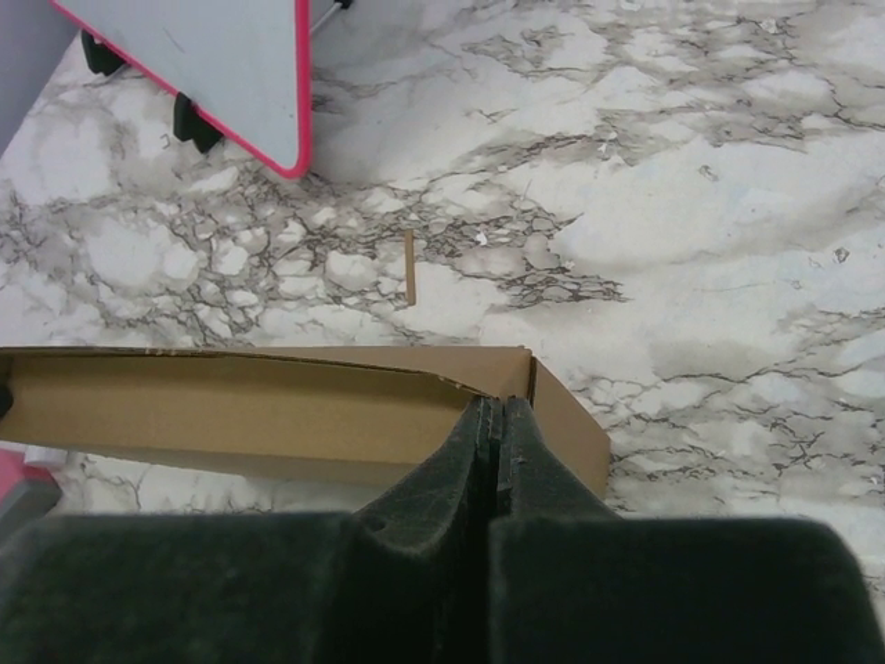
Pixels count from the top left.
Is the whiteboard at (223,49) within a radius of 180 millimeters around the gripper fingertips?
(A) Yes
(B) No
B

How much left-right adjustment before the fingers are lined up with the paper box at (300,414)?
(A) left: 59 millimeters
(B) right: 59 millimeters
A

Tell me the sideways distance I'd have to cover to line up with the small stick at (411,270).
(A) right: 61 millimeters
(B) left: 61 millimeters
B

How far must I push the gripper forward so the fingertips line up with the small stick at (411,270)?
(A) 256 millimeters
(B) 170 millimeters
B

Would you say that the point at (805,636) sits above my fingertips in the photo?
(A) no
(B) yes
A

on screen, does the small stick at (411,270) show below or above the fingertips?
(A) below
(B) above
B

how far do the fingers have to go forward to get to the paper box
11 millimeters

